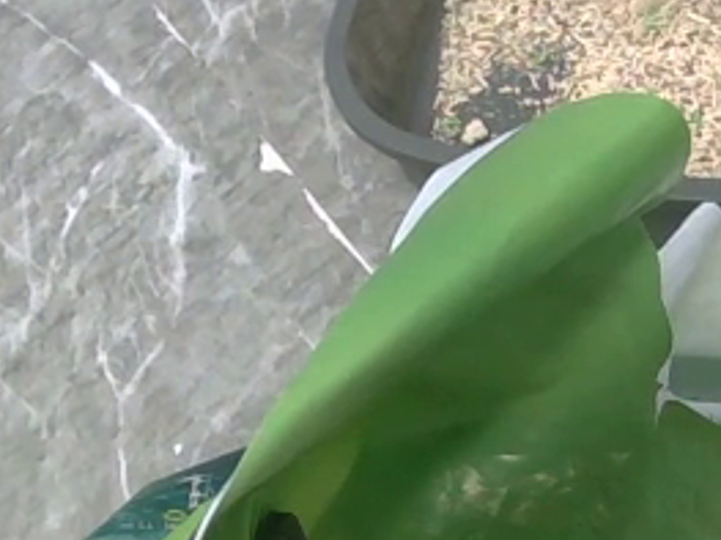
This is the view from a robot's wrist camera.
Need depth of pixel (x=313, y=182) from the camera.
About 462 millimeters
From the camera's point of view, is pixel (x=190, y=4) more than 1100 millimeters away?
No
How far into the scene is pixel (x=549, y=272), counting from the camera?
About 134 millimeters
